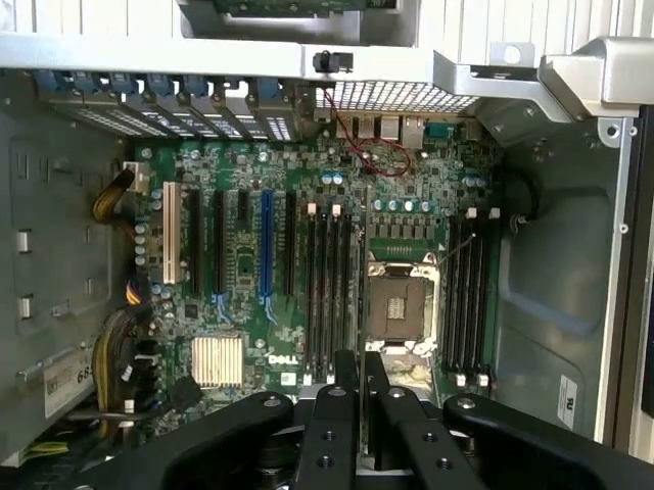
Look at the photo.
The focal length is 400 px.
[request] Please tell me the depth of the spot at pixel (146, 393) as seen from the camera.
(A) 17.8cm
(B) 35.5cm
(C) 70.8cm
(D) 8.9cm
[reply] B
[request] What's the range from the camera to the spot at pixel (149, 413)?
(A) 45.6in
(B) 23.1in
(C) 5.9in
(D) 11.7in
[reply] D
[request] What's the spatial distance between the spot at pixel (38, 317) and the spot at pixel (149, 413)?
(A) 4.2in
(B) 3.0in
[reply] A
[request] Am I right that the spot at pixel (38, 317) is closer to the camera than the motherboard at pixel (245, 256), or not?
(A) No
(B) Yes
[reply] B
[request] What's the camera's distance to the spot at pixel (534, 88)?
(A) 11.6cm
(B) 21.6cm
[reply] B
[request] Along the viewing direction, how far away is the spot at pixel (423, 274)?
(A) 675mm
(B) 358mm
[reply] B
